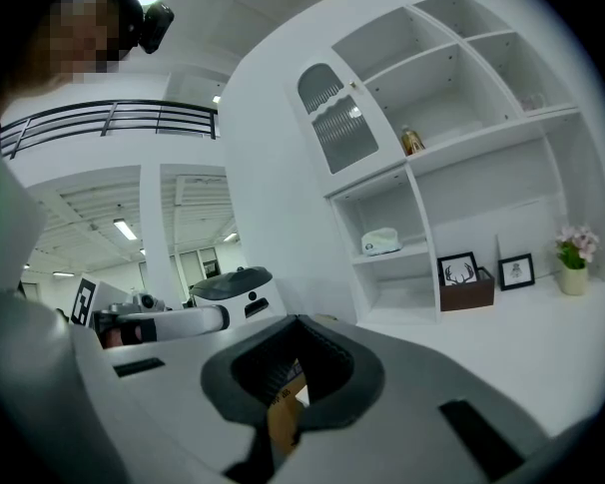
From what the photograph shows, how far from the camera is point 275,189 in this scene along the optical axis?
3.650 feet

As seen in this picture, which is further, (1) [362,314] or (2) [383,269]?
(2) [383,269]

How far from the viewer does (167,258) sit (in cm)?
114.1

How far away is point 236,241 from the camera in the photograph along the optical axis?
4.568 metres

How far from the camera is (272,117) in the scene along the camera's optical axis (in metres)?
1.001

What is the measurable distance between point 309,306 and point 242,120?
1.957 metres

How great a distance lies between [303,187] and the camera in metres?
0.917

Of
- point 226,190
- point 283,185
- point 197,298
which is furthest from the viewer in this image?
point 226,190

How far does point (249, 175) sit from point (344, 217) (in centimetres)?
116.7

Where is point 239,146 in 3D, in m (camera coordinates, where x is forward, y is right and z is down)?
(1.401, -0.681, -1.039)

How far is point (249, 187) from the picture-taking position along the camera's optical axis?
1363 mm

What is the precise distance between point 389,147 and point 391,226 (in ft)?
1.164

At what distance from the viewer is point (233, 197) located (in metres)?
1.652

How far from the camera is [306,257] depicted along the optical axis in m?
1.008

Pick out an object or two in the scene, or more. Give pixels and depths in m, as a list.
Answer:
- tissue pack (380, 241): 0.468 m

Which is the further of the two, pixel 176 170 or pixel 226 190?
pixel 226 190

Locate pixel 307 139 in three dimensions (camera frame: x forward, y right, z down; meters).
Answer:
(0.533, 0.023, -0.409)

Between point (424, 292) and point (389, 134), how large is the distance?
611mm
